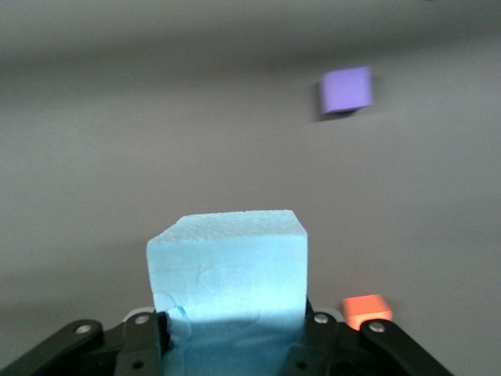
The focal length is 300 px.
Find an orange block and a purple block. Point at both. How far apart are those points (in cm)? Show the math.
Orange block: at (369, 307), depth ≈ 54.0 cm
Purple block: at (347, 88), depth ≈ 46.8 cm
Difference in the image plane ≈ 37.4 cm
Depth difference = 54.0 - 46.8 = 7.2 cm
Distance = √(difference in the image plane² + depth difference²) = √(37.4² + 7.2²) = 38.1 cm
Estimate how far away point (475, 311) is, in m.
0.570
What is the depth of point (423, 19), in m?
0.501
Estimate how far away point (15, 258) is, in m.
0.623
